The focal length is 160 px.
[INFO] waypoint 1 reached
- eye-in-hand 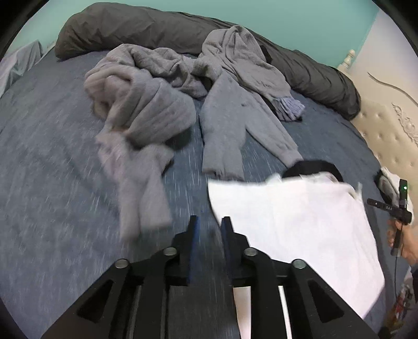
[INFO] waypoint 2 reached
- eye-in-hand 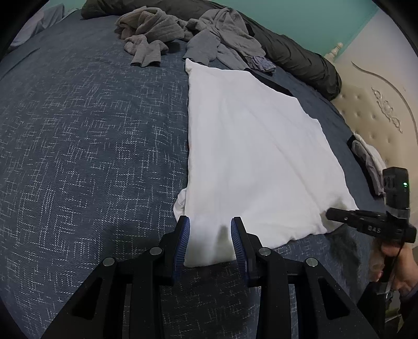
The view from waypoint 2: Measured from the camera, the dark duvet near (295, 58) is 71.5 cm away.
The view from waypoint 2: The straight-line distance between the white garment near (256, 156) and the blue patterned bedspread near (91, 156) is 19.7 cm.
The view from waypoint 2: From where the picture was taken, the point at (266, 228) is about 16.7 cm away.
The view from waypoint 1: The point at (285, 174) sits 23.6 cm from the camera.
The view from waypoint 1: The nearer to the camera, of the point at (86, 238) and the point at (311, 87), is the point at (86, 238).
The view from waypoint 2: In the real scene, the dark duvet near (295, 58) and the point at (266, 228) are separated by 111.1 cm, point to point.
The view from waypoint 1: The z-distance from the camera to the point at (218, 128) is 23.3 cm.
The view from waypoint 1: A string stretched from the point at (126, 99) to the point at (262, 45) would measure 65.5 cm.
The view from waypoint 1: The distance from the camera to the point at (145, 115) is 13.9 cm.
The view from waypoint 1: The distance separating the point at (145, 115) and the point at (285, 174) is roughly 21.3 cm.
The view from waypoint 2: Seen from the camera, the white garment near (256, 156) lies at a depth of 21.2 cm.
